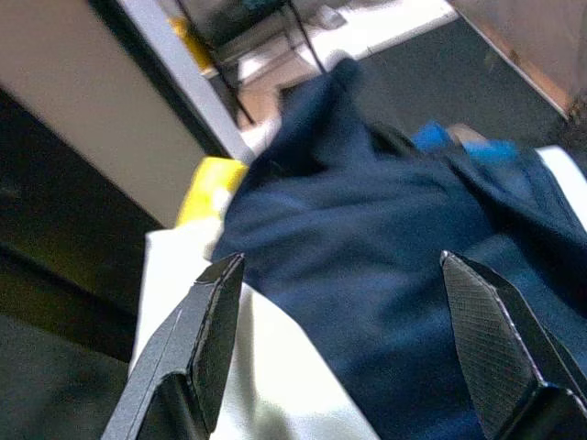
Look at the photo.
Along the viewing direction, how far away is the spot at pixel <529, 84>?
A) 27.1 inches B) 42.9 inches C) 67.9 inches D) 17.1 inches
B
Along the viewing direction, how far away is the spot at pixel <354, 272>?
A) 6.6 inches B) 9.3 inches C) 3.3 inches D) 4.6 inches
D
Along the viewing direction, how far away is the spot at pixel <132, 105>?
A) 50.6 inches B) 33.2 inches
B
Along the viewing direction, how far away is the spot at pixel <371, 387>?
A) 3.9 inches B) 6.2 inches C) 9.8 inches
A
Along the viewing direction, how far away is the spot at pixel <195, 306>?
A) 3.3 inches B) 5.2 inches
A
